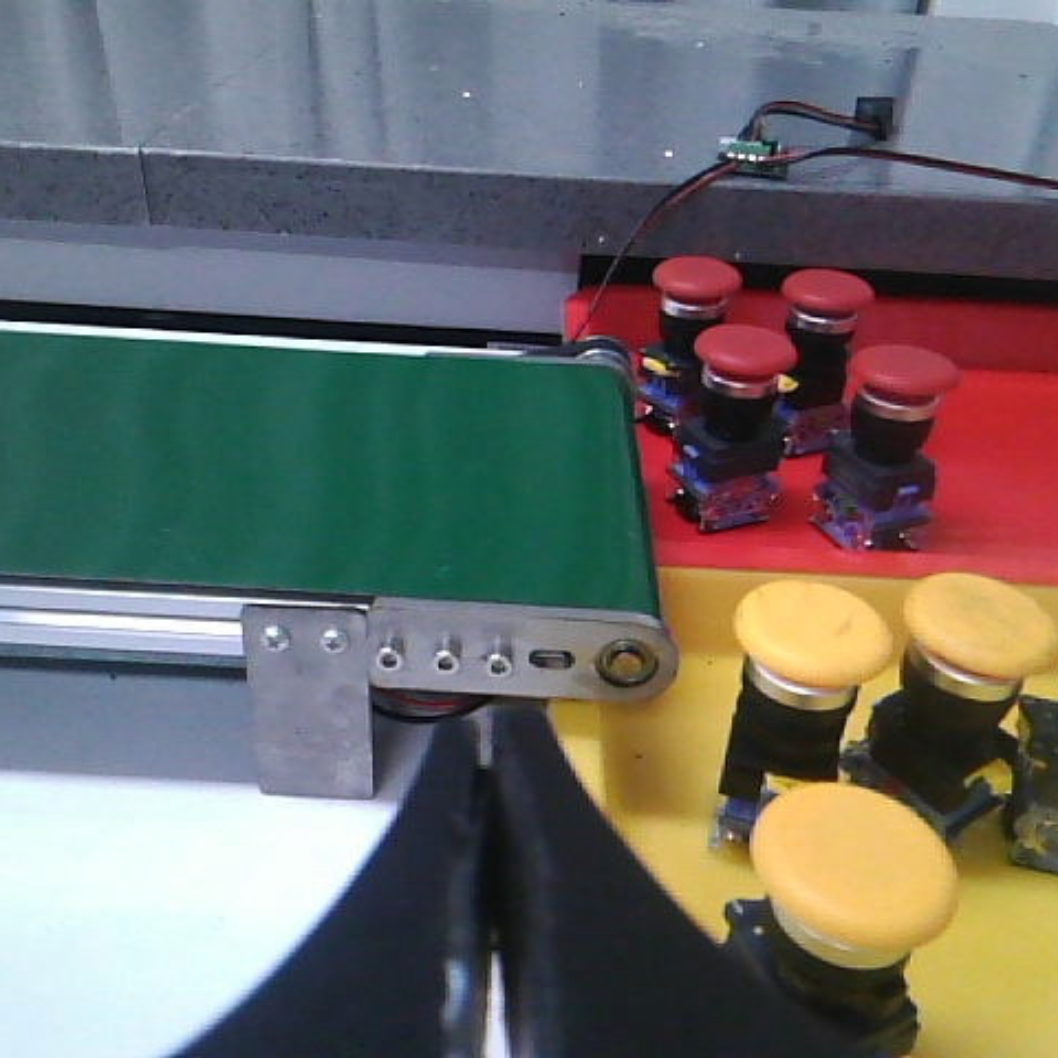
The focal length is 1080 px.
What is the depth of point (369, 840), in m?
0.31
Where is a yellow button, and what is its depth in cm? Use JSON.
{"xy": [803, 629], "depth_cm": 26.8}
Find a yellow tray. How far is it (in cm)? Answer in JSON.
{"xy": [1048, 964], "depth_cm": 27.8}
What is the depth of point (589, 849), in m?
0.08
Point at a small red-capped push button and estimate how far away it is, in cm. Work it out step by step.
Position in the image: (691, 281)
Edge pixels: (653, 281), (741, 281)
Apparent size = 741 − 653 = 88 px
True size ≈ 3.8 cm
Distance from the camera = focal length × true size / apparent size = 1080 × 3.8 / 88 = 46.6 cm
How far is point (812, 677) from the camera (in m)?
0.26
